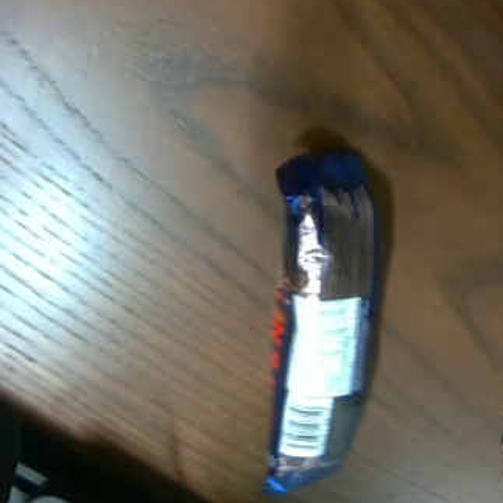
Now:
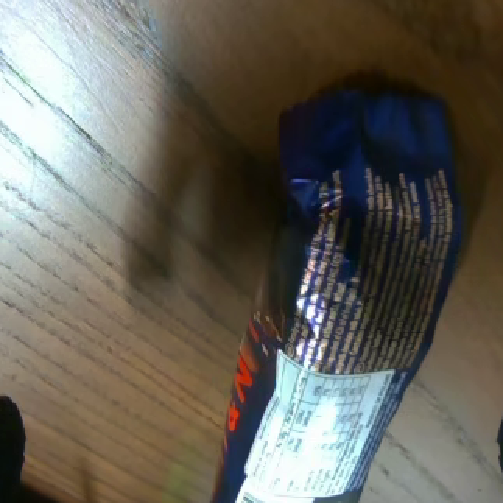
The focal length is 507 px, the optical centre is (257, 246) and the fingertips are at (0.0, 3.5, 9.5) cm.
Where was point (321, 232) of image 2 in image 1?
[304, 220]
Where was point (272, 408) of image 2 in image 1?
[297, 335]
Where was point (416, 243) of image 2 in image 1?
[354, 222]
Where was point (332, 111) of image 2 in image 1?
[301, 163]
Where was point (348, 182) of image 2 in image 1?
[313, 194]
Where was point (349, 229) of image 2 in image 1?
[318, 216]
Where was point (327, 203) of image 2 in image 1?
[304, 204]
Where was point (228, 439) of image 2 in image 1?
[274, 377]
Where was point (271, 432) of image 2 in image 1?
[298, 352]
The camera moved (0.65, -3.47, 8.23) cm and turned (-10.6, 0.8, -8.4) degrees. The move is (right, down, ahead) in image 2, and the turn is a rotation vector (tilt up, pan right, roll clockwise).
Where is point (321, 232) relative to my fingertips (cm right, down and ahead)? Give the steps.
Same point in image 1: (304, 220)
Lens distortion: small
With the camera's turn undone = (304, 220) rotated by (10.6, -0.8, 8.4) degrees = (308, 131)
Disparity in y = 131 − 232 = -101 px
Pixels from centre = 131 − 246 = -115 px
Depth = (focal length × move down − pixels from centre × move ahead) ÷ disparity = (507 × (-3.47) − (-115) × 8.23) ÷ (-101) = (-1759.29 − (-946.45)) ÷ (-101) = -812.84 ÷ (-101) = 8.0 cm
Right of the camera = (x − centre x) × depth ÷ focal length = (321 − 257) × 8.0 ÷ 507 = 1.0 cm
Down from the camera = (y − centre y) × depth ÷ focal length = (232 − 246) × 8.0 ÷ 507 = -0.2 cm
From the fingertips = (right, down, depth) − fingertips = (1.0, -0.2, 8.0) − (0.0, 3.5, 9.5) = (1.0, -3.7, -1.5) cm
Between the fingers? no
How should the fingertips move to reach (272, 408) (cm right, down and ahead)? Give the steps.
Same point in image 1: (297, 335)
Lens distortion: small
With the camera's turn undone = (297, 335) rotated by (10.6, -0.8, 8.4) degrees = (283, 245)
Disparity in y = 245 − 408 = -163 px
Pixels from centre = 245 − 246 = -1 px
Depth = (focal length × move down − pixels from centre × move ahead) ÷ disparity = (507 × (-3.47) − (-1) × 8.23) ÷ (-163) = (-1759.29 − (-8.23)) ÷ (-163) = -1751.06 ÷ (-163) = 10.7 cm
Right of the camera = (x − centre x) × depth ÷ focal length = (272 − 257) × 10.7 ÷ 507 = 0.3 cm
Down from the camera = (y − centre y) × depth ÷ focal length = (408 − 246) × 10.7 ÷ 507 = 3.4 cm
From the fingertips = (right, down, depth) − fingertips = (0.3, 3.4, 10.7) − (0.0, 3.5, 9.5) = (0.3, -0.1, 1.2) cm
Between the fingers? maybe
